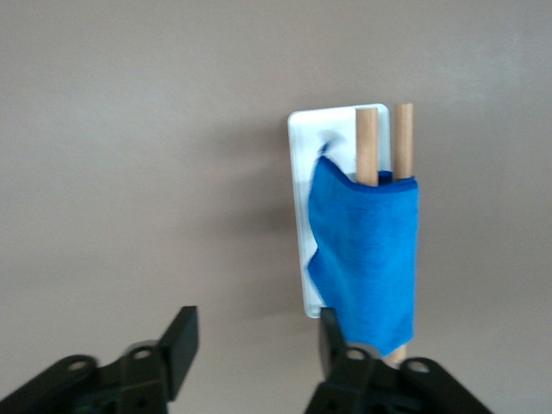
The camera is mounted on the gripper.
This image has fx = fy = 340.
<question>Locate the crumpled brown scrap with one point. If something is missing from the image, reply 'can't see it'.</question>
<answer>can't see it</answer>
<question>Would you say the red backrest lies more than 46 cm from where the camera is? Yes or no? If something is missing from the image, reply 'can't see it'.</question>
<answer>can't see it</answer>
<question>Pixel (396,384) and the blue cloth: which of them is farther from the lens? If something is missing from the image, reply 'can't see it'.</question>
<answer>the blue cloth</answer>
